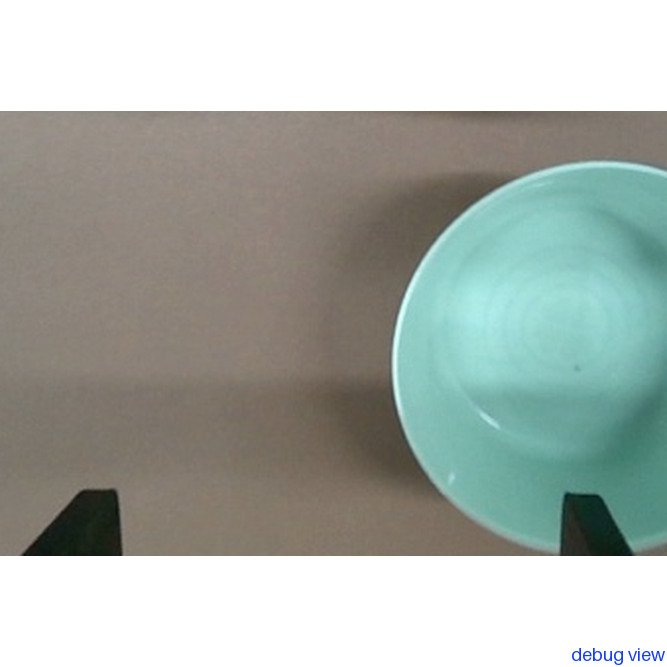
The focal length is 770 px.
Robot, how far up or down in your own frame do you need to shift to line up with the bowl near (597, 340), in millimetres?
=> Up by 22 mm
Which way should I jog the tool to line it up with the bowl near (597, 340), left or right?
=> Right
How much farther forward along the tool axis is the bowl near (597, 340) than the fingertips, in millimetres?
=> Roughly 106 mm
